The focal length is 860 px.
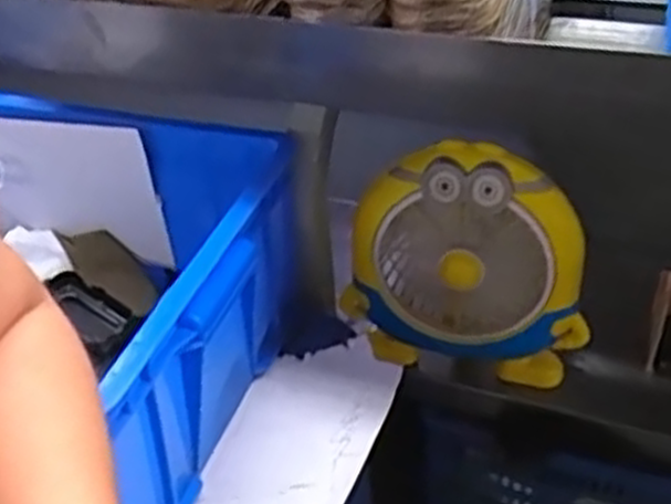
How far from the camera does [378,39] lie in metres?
0.598

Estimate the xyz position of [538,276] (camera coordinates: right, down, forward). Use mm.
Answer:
(210, 25, 896)

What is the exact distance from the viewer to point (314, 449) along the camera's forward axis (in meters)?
0.751

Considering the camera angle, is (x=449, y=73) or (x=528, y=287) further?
(x=528, y=287)

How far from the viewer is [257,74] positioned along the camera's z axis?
0.709 m

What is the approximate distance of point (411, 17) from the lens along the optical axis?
0.579 m

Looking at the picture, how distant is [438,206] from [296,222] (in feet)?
0.543

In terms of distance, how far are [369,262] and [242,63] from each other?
1.027 ft

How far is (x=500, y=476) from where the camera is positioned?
3.348ft

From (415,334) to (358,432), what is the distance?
227 mm

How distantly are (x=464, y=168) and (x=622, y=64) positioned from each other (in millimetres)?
308

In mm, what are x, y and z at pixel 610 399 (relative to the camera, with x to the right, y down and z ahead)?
(298, 159, 954)

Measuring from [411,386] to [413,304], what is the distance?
9.7 cm

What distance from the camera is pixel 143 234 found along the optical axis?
2.890 ft

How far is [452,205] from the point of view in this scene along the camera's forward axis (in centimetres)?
90.6

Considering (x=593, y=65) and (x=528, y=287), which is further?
(x=528, y=287)

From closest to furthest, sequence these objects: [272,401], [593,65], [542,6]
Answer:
[593,65] → [542,6] → [272,401]

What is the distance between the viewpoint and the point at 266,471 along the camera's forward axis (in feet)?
2.395

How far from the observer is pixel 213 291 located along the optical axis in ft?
2.293

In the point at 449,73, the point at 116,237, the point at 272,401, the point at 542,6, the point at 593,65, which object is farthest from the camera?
the point at 116,237

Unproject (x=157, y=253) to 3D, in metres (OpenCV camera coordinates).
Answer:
(-0.185, 0.001, 0.893)

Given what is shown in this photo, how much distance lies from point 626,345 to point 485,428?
193 mm
